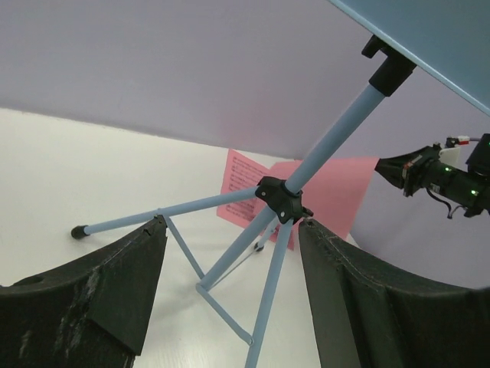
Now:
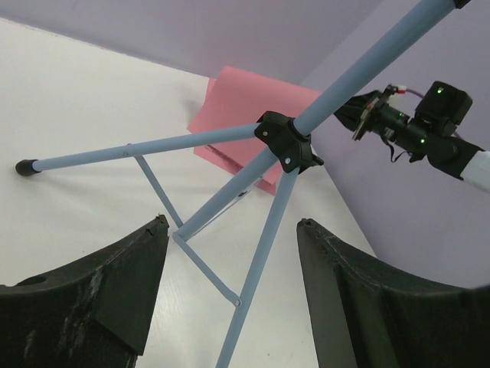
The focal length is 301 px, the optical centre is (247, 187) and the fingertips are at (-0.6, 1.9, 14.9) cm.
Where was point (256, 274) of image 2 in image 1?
[265, 311]
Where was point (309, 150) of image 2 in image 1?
[299, 204]
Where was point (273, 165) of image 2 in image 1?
[274, 219]
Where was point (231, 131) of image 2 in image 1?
[238, 194]
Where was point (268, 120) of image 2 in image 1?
[265, 183]
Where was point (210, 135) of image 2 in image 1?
[223, 196]
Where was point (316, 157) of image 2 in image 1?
[307, 209]
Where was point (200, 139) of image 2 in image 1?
[216, 200]
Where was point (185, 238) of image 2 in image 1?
[207, 288]
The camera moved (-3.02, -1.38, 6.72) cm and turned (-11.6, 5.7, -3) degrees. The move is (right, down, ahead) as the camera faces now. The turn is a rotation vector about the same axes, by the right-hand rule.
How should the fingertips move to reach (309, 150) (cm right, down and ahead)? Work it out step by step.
Same point in image 1: (299, 204)
Lens distortion: small
Corrected for the turn = (299, 204) rotated by (11.6, -5.7, 3) degrees = (269, 145)
Disparity in x = 269 - 309 = -40 px
Pixels from centre = 269 - 247 = 22 px
Depth = (focal length * move right - pixels from centre * move ahead) / disparity = (301 * (-3.02) - 22 * 6.72) / (-40) = (-909.02 - 147.84) / (-40) = -1056.86 / (-40) = 26.4 cm
Right of the camera = (x - centre x) * depth / focal length = (309 - 247) * 26.4 / 301 = 5.4 cm
Down from the camera = (y - centre y) * depth / focal length = (150 - 187) * 26.4 / 301 = -3.2 cm
From the fingertips = (right, down, depth) - fingertips = (5.4, -3.2, 26.4) - (-0.6, 1.9, 14.9) = (6.0, -5.1, 11.5) cm
Would the fingertips close on that exact spot? no
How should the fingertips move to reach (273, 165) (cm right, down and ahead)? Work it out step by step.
Same point in image 1: (274, 219)
Lens distortion: small
Corrected for the turn = (274, 219) rotated by (11.6, -5.7, 3) degrees = (244, 158)
Disparity in x = 244 - 273 = -29 px
Pixels from centre = 244 - 247 = -3 px
Depth = (focal length * move right - pixels from centre * move ahead) / disparity = (301 * (-3.02) - (-3) * 6.72) / (-29) = (-909.02 - (-20.16)) / (-29) = -888.86 / (-29) = 30.7 cm
Right of the camera = (x - centre x) * depth / focal length = (273 - 247) * 30.7 / 301 = 2.7 cm
Down from the camera = (y - centre y) * depth / focal length = (165 - 187) * 30.7 / 301 = -2.2 cm
From the fingertips = (right, down, depth) - fingertips = (2.7, -2.2, 30.7) - (-0.6, 1.9, 14.9) = (3.3, -4.1, 15.8) cm
Would the fingertips close on that exact spot? no
